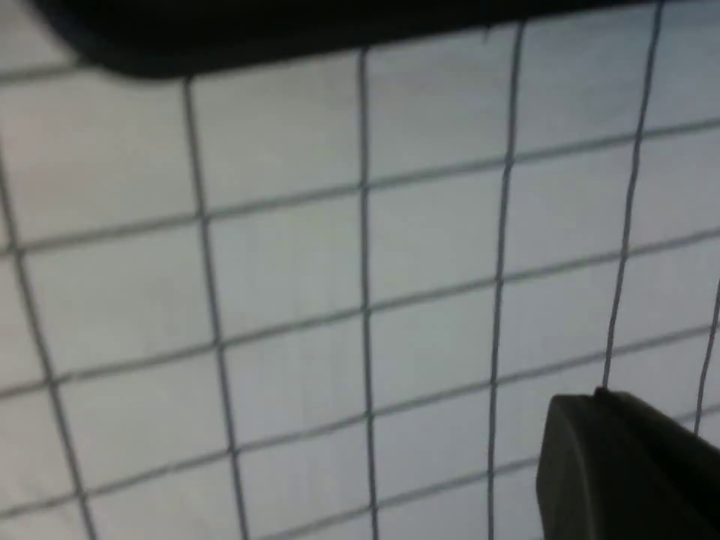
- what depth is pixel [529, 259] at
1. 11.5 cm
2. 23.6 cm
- 2
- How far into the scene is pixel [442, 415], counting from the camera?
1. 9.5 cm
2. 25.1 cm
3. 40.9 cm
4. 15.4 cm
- 2
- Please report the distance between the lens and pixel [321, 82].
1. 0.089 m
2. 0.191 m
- 2
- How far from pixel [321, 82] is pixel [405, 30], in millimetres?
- 27 mm
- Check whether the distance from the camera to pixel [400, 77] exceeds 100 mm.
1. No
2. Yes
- 2
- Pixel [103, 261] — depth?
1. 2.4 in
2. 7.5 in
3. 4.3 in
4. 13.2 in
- 2
